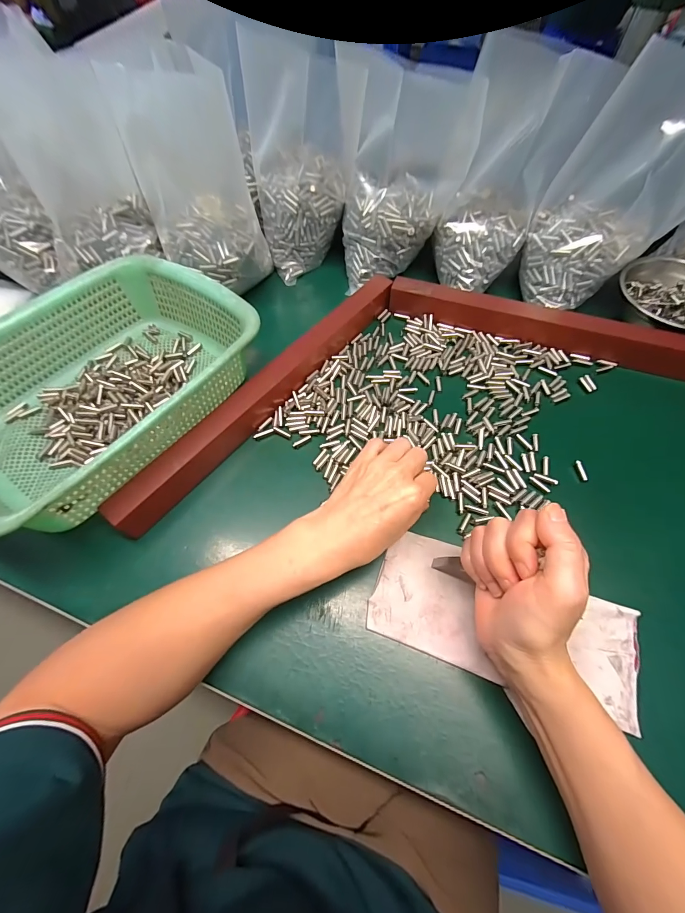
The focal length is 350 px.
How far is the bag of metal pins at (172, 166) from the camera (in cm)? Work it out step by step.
Edges: (147, 44), (242, 294)
Physical span ~ 29.9 cm
Span in pixels = sqrt((242 - 147)**2 + (294 - 44)**2) = 267 px
Depth = focal length * physical span / span in pixels = 350 * 29.9 / 267 = 39.2 cm
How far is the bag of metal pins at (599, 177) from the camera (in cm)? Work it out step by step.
Edges: (684, 56), (522, 298)
Physical span ~ 31.8 cm
Span in pixels = sqrt((684 - 522)**2 + (298 - 56)**2) = 291 px
Depth = focal length * physical span / span in pixels = 350 * 31.8 / 291 = 38.2 cm
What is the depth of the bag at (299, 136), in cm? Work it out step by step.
Edges: (262, 24), (294, 284)
Physical span ~ 32.7 cm
Span in pixels = sqrt((294 - 262)**2 + (284 - 24)**2) = 262 px
Depth = focal length * physical span / span in pixels = 350 * 32.7 / 262 = 43.7 cm
